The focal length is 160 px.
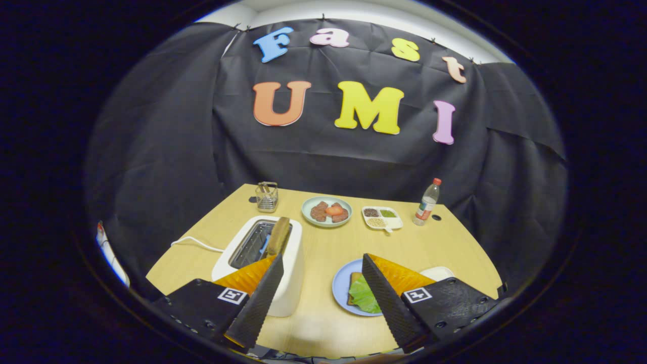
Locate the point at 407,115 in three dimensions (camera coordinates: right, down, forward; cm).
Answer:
(44.6, -45.7, 75.1)

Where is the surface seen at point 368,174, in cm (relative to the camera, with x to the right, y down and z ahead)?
(22.8, -7.3, 89.7)

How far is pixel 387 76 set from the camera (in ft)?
2.147

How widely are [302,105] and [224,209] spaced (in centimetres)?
69.1

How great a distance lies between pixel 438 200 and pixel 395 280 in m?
1.125

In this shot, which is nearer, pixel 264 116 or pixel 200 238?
pixel 200 238

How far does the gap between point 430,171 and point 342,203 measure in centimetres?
63.9

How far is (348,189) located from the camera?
0.935 metres

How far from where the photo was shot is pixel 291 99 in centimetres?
73.2

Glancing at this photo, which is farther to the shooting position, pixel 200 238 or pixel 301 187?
pixel 301 187

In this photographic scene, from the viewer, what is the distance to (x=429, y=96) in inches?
26.58

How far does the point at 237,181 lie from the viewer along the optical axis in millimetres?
880

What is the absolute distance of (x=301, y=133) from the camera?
2.662ft

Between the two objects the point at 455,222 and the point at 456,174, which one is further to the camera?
the point at 456,174

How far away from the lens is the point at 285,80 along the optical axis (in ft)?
2.222

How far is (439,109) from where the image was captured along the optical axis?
691 mm

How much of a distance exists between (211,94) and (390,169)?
115.5cm
